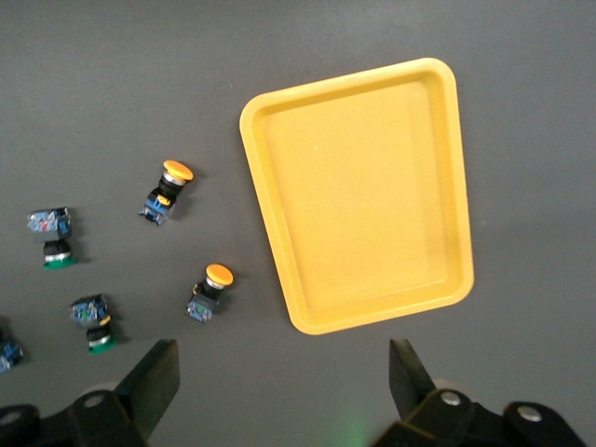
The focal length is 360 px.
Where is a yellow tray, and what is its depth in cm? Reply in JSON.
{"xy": [355, 155], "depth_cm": 47.8}
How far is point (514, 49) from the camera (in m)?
0.450
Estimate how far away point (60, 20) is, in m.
0.421
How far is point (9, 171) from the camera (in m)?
0.467
